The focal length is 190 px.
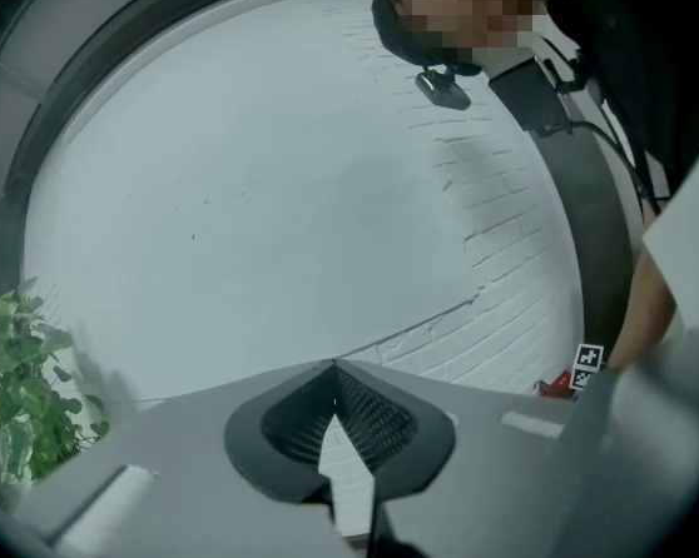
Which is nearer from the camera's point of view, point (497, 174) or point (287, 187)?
point (287, 187)

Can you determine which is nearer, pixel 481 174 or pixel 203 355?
pixel 203 355

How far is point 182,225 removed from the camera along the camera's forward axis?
34.2 cm

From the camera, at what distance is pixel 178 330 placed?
35.1cm

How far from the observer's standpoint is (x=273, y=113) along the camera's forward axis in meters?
0.348

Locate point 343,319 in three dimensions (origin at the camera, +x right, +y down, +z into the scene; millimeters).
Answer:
(-11, 84, 384)

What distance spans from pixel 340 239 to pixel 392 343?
9.76 inches

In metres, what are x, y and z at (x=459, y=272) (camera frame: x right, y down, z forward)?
(0.252, -0.015, 0.402)

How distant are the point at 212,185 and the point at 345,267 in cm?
35.9

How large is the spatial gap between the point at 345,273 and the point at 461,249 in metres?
0.275

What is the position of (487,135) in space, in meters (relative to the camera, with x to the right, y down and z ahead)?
(0.408, -0.413, 0.398)

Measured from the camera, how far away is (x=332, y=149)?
366mm

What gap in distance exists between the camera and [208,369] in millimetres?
362

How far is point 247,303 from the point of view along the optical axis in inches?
14.35

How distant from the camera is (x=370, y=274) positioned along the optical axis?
1.261 ft

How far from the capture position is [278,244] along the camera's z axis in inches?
14.38

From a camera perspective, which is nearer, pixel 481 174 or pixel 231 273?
pixel 231 273

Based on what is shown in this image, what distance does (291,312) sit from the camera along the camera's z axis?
0.374 m

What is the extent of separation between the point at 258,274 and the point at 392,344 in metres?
0.320

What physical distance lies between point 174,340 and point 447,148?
834 millimetres

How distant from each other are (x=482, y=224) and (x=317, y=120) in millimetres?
471
